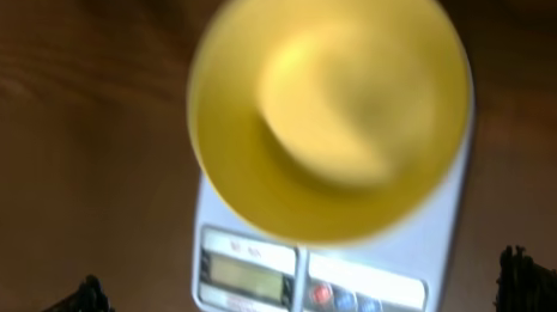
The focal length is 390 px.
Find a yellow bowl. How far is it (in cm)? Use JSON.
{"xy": [331, 83], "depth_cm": 19.9}
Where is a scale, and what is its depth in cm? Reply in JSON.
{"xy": [344, 299], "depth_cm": 22.1}
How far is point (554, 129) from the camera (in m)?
0.200
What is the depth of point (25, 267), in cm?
34.5
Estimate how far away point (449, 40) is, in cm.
14.4
